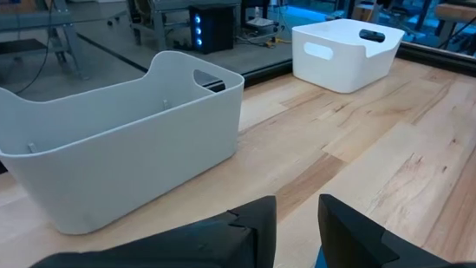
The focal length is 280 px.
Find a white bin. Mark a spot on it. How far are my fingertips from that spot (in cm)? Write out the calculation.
Where the fingertips would meet: at (296, 208), depth ~ 11.0 cm
White bin: at (99, 147), depth ~ 18.3 cm
Forward = object depth - fingertip depth = 18.3 - 11.0 = 7.3 cm
Right of the fingertips ~ -12.2 cm
Down from the fingertips ~ -2.6 cm
Distance = sqrt(forward**2 + right**2 + down**2) = sqrt(7.3**2 + (-12.2)**2 + (-2.6)**2) = 14.5 cm
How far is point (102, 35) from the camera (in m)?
3.527
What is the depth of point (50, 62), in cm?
267.0
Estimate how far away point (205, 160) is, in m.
0.272
